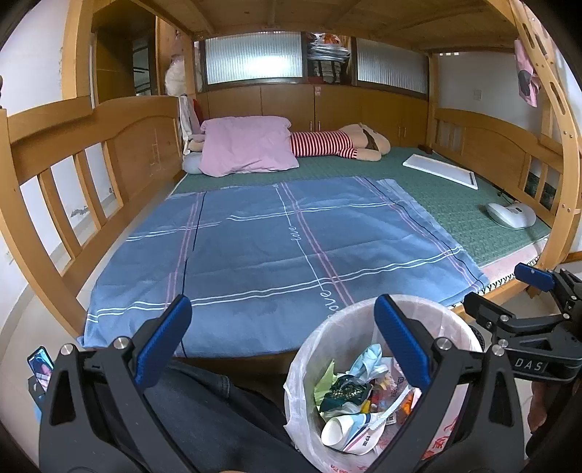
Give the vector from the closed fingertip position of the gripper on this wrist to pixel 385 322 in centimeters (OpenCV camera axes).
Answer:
(5.2, 0.9, -3.3)

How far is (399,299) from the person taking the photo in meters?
0.301

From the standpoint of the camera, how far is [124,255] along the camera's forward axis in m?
0.541

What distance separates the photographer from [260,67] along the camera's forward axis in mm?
1305

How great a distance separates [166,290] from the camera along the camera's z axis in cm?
43.5

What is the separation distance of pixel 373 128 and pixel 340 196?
3.786 ft

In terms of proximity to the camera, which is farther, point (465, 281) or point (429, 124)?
point (429, 124)

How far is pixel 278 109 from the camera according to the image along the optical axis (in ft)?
4.715

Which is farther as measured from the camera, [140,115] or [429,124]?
[429,124]

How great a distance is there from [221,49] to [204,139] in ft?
2.933

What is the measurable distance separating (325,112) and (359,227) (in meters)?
1.230

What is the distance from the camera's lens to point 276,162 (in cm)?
104.8

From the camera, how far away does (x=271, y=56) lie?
4.156 feet

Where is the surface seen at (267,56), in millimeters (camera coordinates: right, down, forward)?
(-110, -1307, 1265)

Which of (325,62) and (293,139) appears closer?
(293,139)

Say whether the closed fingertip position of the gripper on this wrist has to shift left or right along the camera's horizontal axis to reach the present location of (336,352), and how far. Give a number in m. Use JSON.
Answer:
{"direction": "right", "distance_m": 0.086}

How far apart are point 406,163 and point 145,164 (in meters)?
1.379

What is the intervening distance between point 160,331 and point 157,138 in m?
1.038

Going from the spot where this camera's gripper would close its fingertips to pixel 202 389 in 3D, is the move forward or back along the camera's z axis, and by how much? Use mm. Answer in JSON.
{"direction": "forward", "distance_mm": 79}

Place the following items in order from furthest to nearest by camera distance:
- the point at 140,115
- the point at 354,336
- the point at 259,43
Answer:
the point at 259,43, the point at 140,115, the point at 354,336

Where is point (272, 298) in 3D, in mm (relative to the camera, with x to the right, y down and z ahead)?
(-19, 125, 422)

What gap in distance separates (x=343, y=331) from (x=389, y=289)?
0.172 m

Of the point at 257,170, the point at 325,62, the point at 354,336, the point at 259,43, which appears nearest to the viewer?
the point at 354,336

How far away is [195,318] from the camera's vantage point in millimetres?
381

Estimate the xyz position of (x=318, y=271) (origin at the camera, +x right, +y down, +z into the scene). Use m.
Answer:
(0.078, 0.081, 0.476)

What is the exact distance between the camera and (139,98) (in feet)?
2.038

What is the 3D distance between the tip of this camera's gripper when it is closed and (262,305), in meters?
0.298
